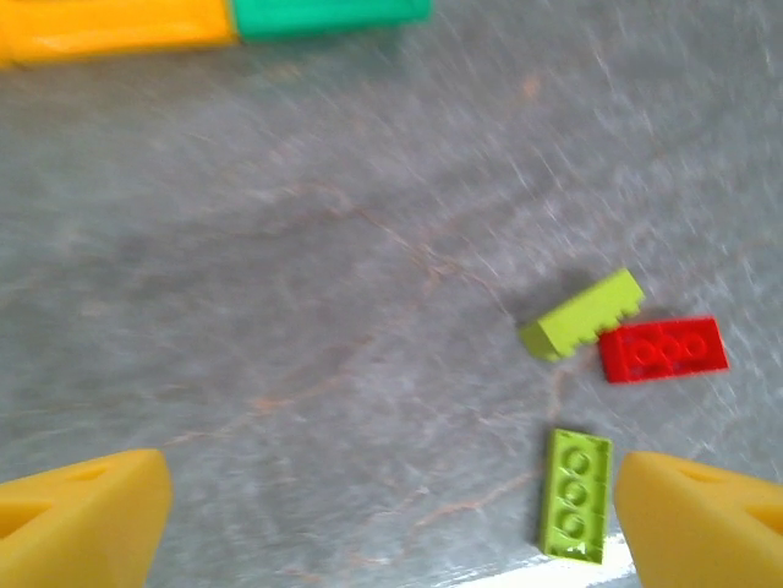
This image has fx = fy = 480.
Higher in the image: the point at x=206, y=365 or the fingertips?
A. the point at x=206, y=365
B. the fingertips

A.

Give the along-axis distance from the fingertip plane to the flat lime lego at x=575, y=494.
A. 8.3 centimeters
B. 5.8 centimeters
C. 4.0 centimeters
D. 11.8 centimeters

D.

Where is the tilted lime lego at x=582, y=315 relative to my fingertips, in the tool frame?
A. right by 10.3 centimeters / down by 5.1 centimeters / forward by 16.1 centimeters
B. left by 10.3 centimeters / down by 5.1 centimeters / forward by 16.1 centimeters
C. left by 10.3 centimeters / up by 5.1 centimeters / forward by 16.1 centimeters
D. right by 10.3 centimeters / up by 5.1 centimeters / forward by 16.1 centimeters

A.

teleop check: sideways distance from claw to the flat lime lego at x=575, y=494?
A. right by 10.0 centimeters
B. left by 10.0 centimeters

A.

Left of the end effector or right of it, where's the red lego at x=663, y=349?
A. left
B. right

B.

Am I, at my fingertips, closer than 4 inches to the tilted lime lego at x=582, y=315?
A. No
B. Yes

A.

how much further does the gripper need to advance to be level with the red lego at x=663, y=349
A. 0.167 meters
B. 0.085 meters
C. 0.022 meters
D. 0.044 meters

A.

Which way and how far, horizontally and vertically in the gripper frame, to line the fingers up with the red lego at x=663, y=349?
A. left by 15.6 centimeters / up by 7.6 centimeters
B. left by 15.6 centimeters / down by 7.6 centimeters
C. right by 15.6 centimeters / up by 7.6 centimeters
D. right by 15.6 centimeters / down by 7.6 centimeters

D.

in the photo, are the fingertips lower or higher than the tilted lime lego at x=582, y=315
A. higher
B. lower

B.

